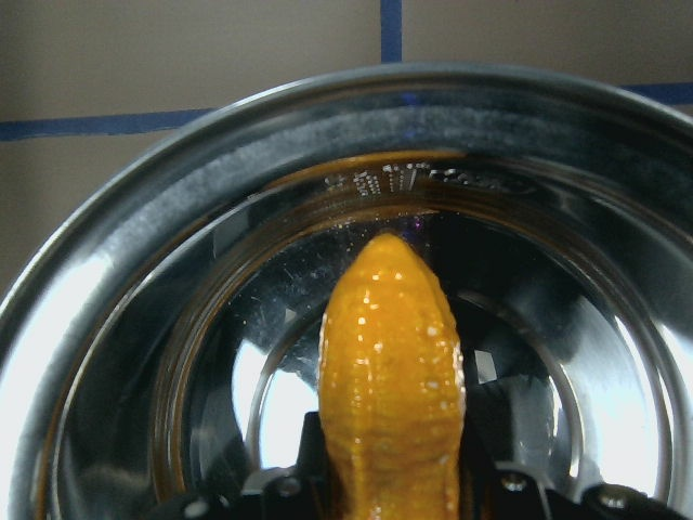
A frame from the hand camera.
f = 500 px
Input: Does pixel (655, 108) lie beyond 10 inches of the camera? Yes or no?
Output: No
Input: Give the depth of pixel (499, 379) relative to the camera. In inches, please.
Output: ~8.1 inches
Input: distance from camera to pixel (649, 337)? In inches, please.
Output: ~6.8 inches
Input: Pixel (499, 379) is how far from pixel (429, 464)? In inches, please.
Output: ~3.5 inches
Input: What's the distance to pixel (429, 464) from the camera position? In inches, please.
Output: ~5.0 inches
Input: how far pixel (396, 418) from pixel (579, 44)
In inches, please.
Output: ~7.8 inches
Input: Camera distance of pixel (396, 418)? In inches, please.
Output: ~4.9 inches
